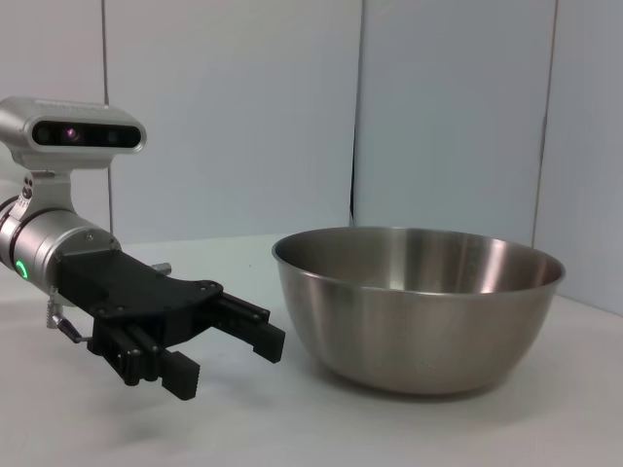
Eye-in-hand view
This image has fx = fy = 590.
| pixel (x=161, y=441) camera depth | 0.369 m |
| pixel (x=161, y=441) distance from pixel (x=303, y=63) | 0.706 m |
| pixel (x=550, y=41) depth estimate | 0.668 m |
